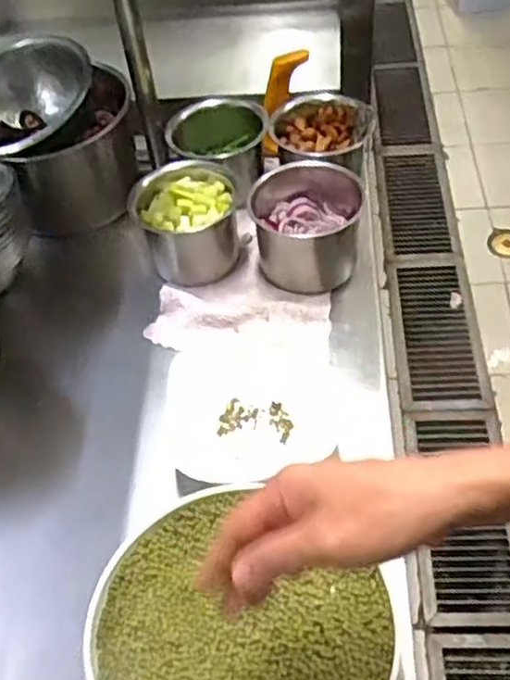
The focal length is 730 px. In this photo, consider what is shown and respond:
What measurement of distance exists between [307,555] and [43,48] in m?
0.71

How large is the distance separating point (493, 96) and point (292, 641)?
7.749 feet

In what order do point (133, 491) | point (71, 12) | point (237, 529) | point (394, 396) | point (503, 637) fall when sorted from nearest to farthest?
point (237, 529)
point (133, 491)
point (71, 12)
point (503, 637)
point (394, 396)

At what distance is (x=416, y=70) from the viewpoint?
2.64m

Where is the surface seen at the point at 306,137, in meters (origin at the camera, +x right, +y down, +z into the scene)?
(0.062, -0.239, 0.888)

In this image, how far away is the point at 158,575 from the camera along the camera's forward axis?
567 millimetres

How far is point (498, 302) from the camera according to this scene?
192.5cm

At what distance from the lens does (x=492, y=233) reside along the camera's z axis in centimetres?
206.8

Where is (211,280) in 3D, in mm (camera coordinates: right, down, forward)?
(-48, -65, 811)

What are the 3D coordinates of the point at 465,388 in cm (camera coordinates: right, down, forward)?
(49.8, 11.6, 173.3)

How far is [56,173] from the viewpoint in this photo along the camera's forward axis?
86.7cm

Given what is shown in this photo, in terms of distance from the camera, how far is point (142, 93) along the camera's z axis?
873 mm

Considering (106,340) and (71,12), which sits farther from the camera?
(71,12)

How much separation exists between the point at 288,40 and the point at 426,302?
91.7 cm

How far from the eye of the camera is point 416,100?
2.52 meters

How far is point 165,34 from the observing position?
115.4cm

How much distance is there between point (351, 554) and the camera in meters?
0.36

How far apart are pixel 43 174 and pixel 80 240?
0.09m

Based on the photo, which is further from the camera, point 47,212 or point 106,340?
point 47,212

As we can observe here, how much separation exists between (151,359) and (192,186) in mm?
198

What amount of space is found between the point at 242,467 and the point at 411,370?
1201 millimetres

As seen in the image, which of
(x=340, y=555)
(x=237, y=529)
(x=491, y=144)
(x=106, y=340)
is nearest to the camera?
(x=340, y=555)
